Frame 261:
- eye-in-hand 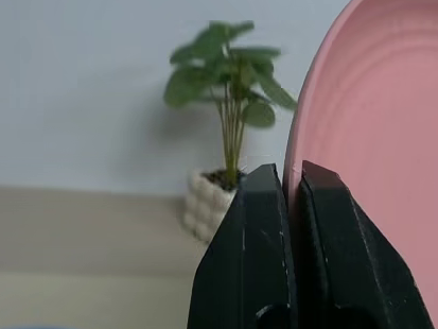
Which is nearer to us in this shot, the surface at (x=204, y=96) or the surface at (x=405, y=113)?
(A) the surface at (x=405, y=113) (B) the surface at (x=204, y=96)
A
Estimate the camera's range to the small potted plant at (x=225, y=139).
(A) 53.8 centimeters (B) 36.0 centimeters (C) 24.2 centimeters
A
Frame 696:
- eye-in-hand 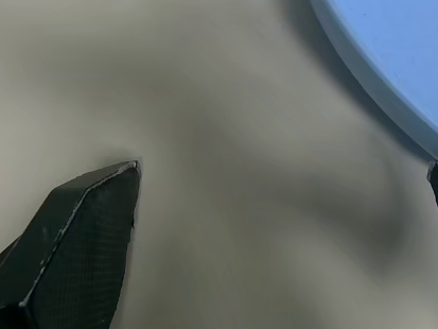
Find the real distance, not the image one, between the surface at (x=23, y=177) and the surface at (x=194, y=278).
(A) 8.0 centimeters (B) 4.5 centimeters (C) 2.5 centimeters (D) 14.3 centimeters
B
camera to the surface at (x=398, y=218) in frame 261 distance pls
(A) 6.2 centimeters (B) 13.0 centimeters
B
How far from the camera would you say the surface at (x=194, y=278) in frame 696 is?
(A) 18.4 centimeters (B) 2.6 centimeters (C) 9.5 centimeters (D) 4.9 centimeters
C
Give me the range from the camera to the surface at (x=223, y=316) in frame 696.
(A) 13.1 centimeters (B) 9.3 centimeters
B
